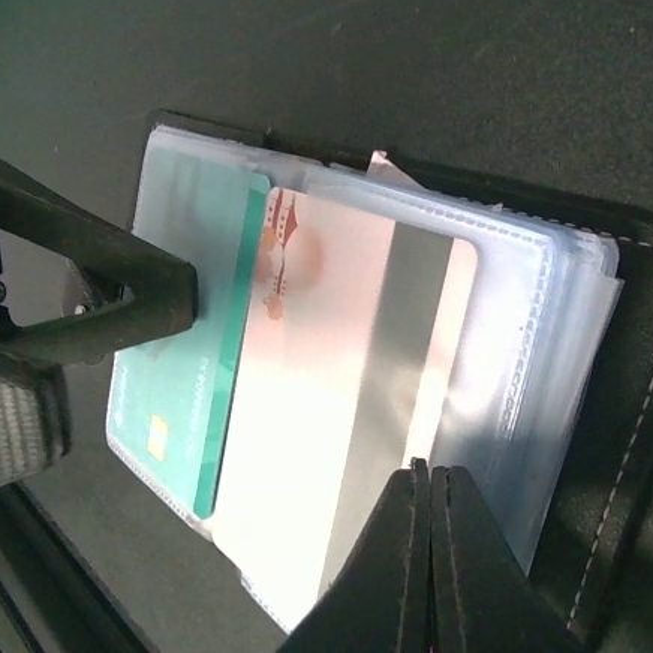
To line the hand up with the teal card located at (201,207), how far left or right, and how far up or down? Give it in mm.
56 millimeters to the left and 28 millimeters up.
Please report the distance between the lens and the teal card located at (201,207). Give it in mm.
Estimated at 145 millimeters.
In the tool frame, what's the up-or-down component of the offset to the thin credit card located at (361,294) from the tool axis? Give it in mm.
25 millimeters up relative to the gripper axis.
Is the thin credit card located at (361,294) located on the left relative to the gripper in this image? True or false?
True
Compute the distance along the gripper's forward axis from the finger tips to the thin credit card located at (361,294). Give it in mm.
Roughly 26 millimeters ahead of the tips.
